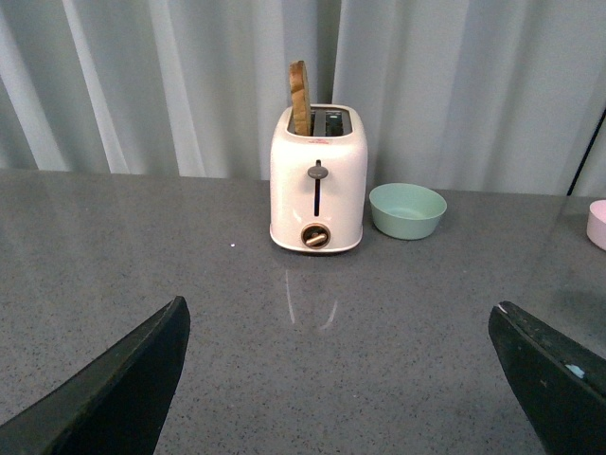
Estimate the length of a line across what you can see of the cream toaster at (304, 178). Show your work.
Real span ≈ 12.3 cm
Edge pixels: (270, 178), (365, 178)
Span in the image = 365 - 270 = 95 px
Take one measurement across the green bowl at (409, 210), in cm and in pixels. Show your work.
Real span ≈ 11.3 cm
Edge pixels: (372, 211), (445, 211)
Span in the image = 445 - 372 = 73 px
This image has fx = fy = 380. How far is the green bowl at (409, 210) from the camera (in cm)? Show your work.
Distance = focal length * real span / span in the image = 380 * 11.3 / 73 = 58.8 cm
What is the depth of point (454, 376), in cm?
37.0
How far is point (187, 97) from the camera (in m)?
0.66
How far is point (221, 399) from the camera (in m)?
0.35
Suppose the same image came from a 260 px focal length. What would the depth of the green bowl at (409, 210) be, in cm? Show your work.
Distance = focal length * real span / span in the image = 260 * 11.3 / 73 = 40.2 cm
